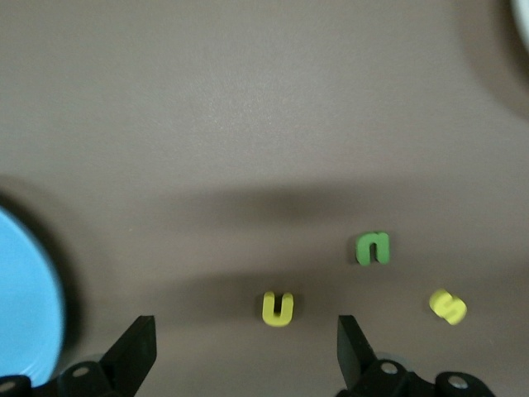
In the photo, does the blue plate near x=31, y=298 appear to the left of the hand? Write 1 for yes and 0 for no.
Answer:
1
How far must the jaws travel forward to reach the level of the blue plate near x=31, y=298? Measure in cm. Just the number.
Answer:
7.7
